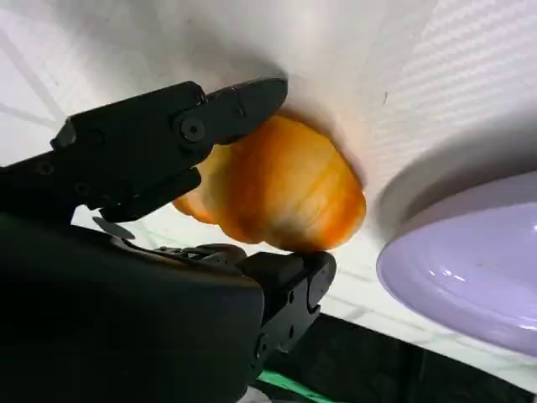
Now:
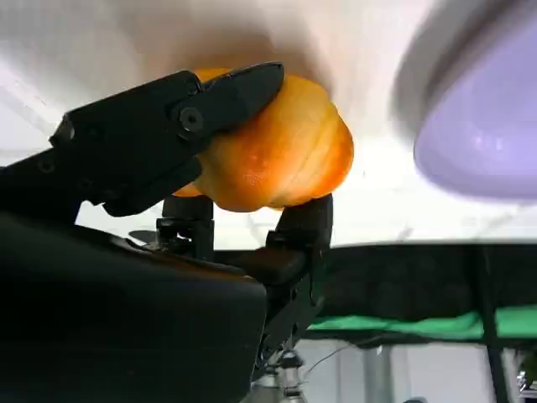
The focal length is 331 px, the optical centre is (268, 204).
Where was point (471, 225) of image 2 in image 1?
[416, 331]
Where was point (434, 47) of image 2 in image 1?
[426, 177]
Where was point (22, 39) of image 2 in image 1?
[58, 24]
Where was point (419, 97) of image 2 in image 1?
[401, 210]
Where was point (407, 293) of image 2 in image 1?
[339, 369]
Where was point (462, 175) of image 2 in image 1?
[419, 290]
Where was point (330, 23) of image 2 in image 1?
[342, 123]
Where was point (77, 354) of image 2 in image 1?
on the gripper
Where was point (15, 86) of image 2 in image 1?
[35, 55]
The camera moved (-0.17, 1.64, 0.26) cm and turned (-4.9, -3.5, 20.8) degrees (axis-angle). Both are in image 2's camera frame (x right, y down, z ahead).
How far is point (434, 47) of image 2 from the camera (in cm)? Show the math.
Same point in image 1: (426, 177)
Lens distortion: small
Corrected for the turn = (426, 177) rotated by (4.9, 3.5, -20.8) degrees = (428, 86)
Parallax in y = 86 - 47 = 39 px
Pixels from centre = 86 - 204 = -118 px
Depth = (focal length × move down - pixels from centre × move ahead) / parallax = (331 × 1.64 - (-118) × 0.26) / 39 = (542.84 - (-30.68)) / 39 = 573.52 / 39 = 14.7 cm
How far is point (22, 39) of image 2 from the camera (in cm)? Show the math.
Same point in image 1: (58, 24)
Lens distortion: small
Corrected for the turn = (58, 24) rotated by (4.9, 3.5, -20.8) degrees = (23, 79)
Parallax in y = 79 - 39 = 40 px
Pixels from centre = 79 - 204 = -125 px
Depth = (focal length × move down - pixels from centre × move ahead) / parallax = (331 × 1.64 - (-125) × 0.26) / 40 = (542.84 - (-32.5)) / 40 = 575.34 / 40 = 14.4 cm
